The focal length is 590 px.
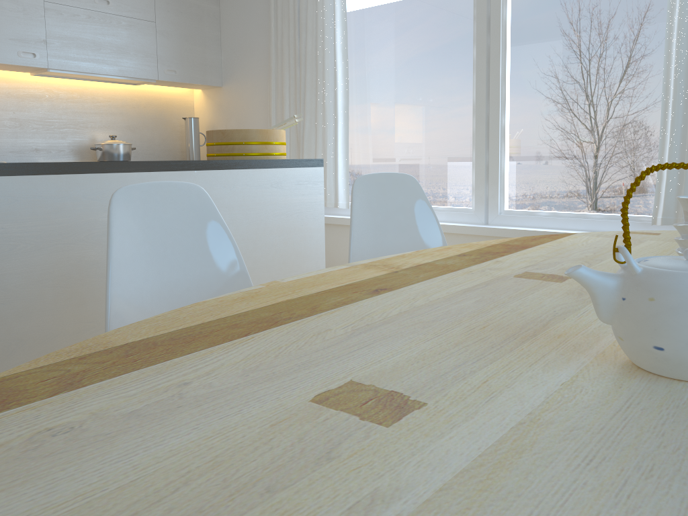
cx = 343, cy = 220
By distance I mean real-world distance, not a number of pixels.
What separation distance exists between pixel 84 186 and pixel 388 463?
180cm

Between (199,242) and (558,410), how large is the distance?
3.57 feet

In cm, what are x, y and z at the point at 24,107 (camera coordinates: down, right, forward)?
(-77, -218, 407)

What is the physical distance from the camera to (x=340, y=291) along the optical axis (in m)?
0.99

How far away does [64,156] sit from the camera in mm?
4292

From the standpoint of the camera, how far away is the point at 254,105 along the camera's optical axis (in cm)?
464

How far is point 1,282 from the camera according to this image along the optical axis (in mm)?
1784

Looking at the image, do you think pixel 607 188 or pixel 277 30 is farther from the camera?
pixel 277 30

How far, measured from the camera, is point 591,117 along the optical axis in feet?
10.3

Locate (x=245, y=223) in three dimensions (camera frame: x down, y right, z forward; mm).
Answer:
(12, -416, 2513)

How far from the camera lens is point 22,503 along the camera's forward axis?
15.2 inches

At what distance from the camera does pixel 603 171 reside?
3.12 meters

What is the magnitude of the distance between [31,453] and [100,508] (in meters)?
0.11

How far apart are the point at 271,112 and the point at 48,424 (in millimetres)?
4041

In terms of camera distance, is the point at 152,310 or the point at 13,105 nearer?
the point at 152,310

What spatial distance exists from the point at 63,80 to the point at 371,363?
14.1 feet

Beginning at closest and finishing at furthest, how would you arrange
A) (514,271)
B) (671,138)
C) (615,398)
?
(615,398), (514,271), (671,138)

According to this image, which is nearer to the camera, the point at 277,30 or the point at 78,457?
the point at 78,457

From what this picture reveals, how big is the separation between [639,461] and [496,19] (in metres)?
3.31

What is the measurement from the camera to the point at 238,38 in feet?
15.4

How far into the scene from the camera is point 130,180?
2093mm

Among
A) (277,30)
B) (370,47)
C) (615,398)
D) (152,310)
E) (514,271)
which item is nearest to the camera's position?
(615,398)

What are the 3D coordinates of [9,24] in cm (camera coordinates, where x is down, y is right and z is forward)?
(-119, -203, 361)
